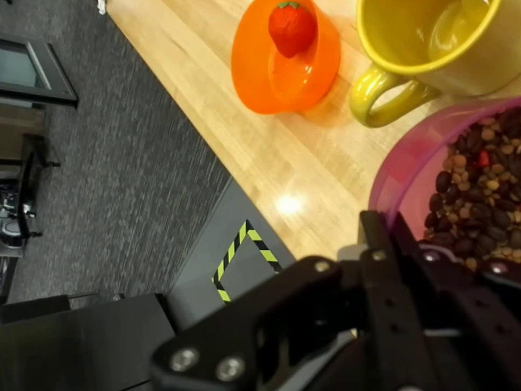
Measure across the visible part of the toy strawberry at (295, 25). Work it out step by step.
Real span ≈ 4.6 cm
Edges: (271, 36), (315, 17)
Span in pixels = sqrt((315 - 271)^2 + (36 - 17)^2) = 48 px
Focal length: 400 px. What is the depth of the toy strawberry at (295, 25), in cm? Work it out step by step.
Depth = focal length * real span / span in pixels = 400 * 4.6 / 48 = 38.3 cm
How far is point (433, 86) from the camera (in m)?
0.266
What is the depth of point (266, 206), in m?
0.453
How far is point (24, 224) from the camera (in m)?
4.258
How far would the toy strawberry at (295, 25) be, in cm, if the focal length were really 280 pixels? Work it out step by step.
Depth = focal length * real span / span in pixels = 280 * 4.6 / 48 = 26.8 cm
